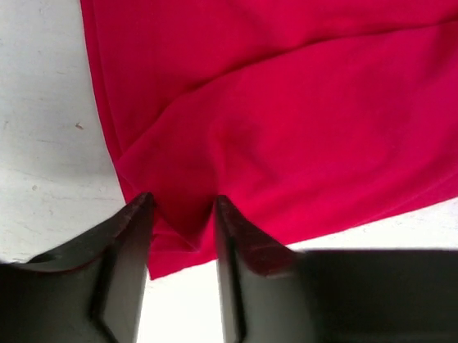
(1) For the red cloth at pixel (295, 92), what's the left/right correction for the gripper?
(A) 0.052 m right
(B) 0.052 m left
Solution: (A)
(2) What's the range from the camera to the red cloth?
(A) 0.227 m
(B) 0.149 m
Solution: (B)
